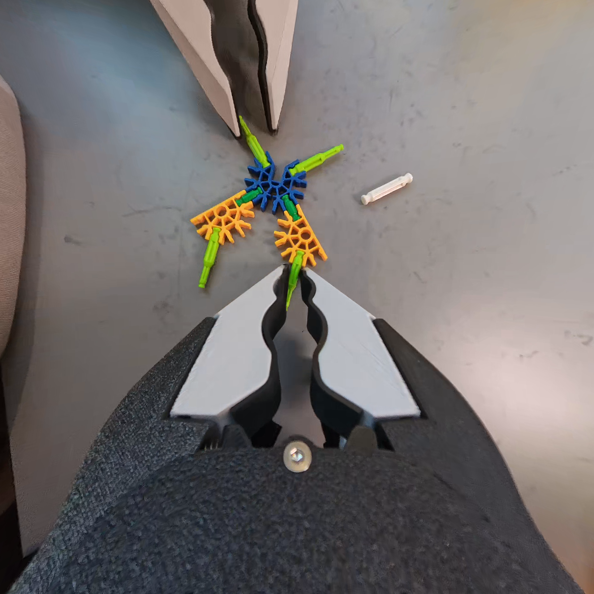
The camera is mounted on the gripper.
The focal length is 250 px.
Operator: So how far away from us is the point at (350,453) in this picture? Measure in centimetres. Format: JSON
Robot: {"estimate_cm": 5.2}
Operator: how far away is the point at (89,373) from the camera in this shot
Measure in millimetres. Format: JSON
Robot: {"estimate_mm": 148}
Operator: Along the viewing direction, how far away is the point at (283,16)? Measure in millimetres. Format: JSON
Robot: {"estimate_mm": 121}
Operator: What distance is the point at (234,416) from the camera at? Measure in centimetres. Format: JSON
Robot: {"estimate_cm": 6.4}
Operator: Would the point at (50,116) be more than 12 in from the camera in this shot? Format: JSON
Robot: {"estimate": false}
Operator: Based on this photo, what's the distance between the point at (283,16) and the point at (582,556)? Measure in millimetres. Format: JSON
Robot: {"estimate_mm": 339}
